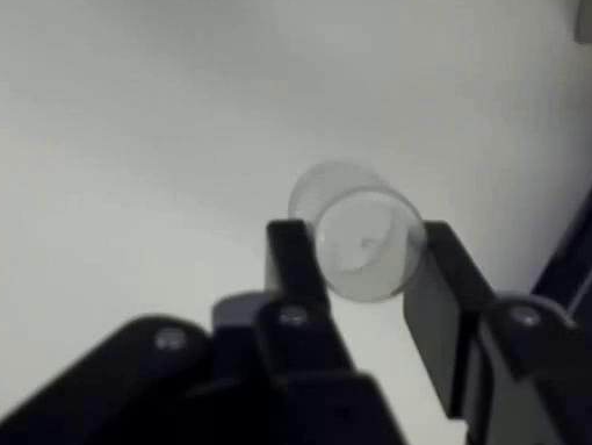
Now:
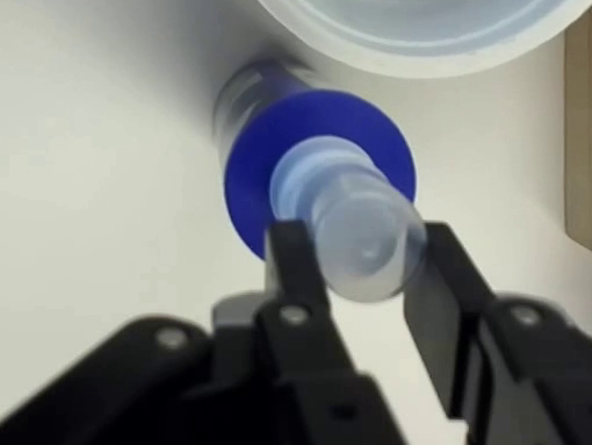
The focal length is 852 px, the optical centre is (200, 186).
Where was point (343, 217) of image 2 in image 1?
moved
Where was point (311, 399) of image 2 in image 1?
on the gripper
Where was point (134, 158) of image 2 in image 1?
out of view
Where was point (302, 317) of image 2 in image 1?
on the gripper
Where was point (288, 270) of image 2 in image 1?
on the gripper
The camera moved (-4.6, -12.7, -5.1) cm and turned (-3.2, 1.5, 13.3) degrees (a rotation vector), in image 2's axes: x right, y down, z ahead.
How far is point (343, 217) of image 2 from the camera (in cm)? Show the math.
In image 1: it moved, so can't triangulate
Depth ≈ 17.3 cm
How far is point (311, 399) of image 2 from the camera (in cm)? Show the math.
In image 1: it moves with the camera, so can't triangulate
Depth ≈ 9.9 cm
